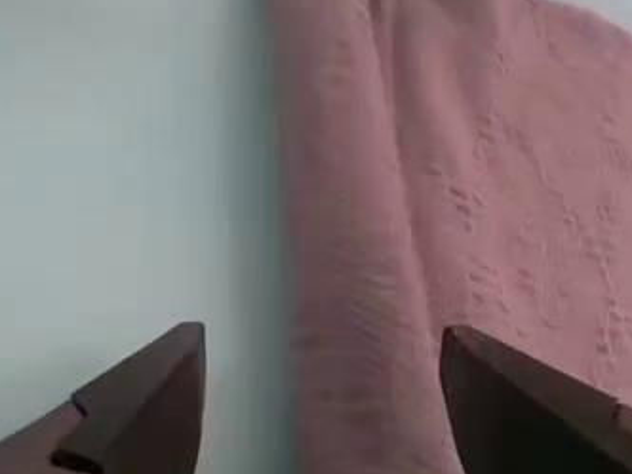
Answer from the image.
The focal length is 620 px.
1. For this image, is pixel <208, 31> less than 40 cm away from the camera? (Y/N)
Y
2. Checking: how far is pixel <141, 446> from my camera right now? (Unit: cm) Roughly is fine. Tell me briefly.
The depth is 7 cm.
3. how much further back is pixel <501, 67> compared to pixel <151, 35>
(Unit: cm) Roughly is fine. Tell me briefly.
Approximately 6 cm.
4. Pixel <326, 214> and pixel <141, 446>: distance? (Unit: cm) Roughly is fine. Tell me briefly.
Roughly 10 cm in a straight line.
